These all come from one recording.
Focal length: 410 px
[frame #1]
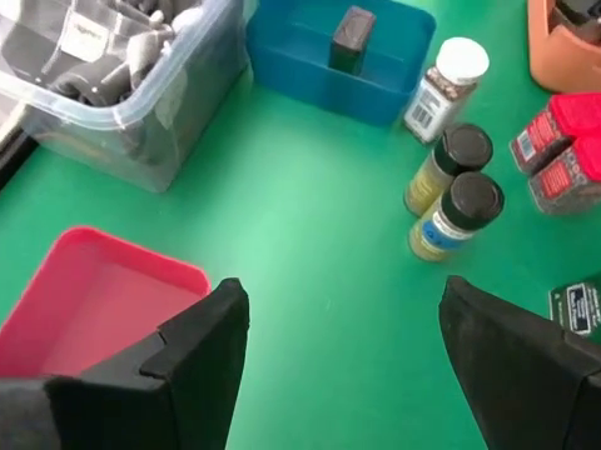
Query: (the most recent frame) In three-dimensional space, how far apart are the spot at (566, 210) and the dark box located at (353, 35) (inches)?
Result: About 11 in
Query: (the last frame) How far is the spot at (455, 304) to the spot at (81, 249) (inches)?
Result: About 13 in
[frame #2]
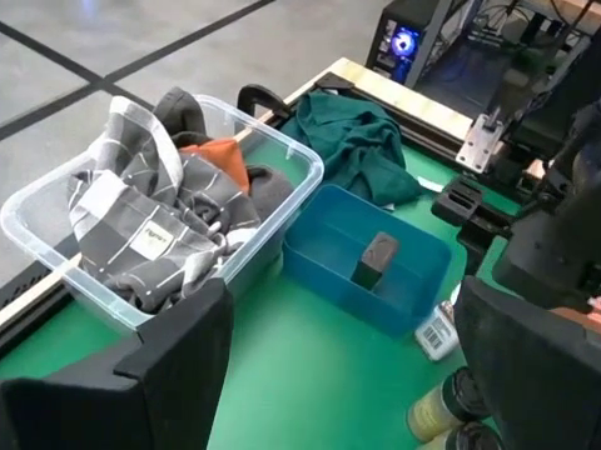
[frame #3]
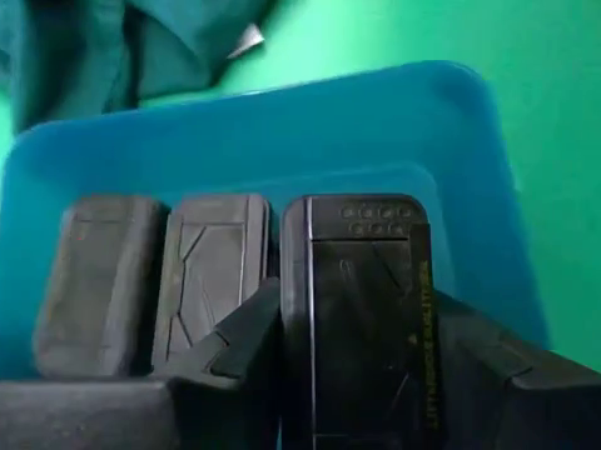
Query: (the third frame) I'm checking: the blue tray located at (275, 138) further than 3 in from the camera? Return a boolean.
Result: True
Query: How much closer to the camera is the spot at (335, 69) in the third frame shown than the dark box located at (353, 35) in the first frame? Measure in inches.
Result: 7 in
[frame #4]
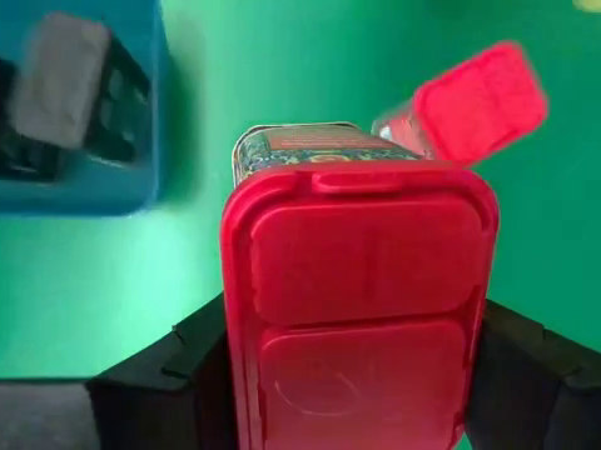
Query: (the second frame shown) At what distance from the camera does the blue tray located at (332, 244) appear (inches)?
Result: About 22 in
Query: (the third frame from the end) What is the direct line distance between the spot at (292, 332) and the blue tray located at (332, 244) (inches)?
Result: About 6 in
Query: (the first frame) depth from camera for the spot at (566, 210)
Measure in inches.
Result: About 17 in
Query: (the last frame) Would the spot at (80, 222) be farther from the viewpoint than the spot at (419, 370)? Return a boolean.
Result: True
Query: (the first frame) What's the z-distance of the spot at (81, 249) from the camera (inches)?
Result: About 13 in
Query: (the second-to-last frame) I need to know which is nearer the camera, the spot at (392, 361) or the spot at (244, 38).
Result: The spot at (392, 361)
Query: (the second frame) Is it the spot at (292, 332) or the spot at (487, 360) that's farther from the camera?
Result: The spot at (292, 332)
